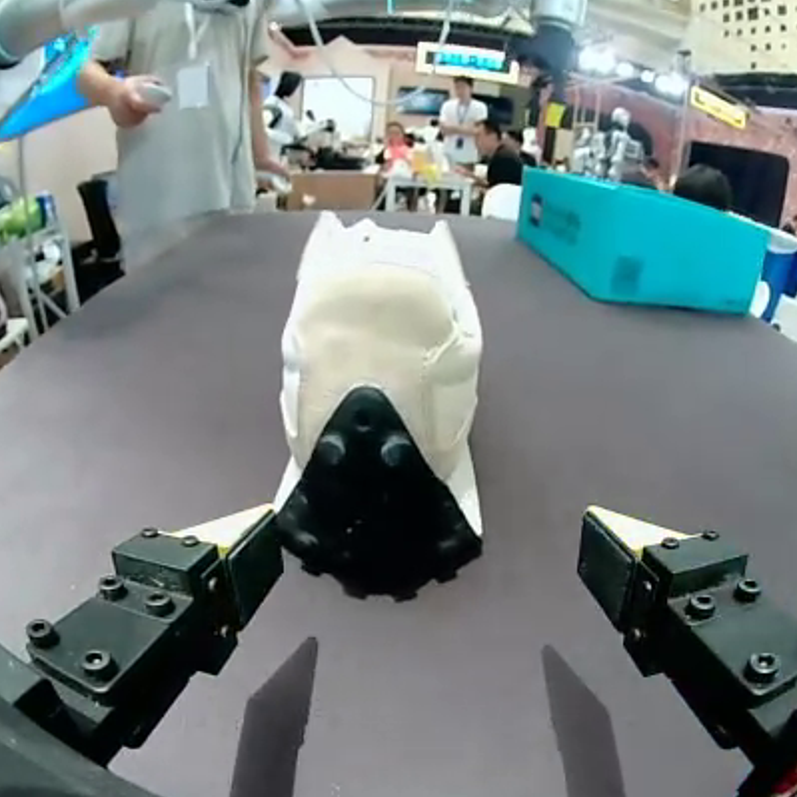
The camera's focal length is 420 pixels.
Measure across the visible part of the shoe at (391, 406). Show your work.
Physical size ≈ 6.8 cm
Endpoints: (283, 401), (475, 410)
Size in pixels = √((475 − 283)² + (410 − 401)²) = 192 px
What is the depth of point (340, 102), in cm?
559.8
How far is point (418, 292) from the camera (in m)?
0.128
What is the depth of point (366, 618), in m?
0.139
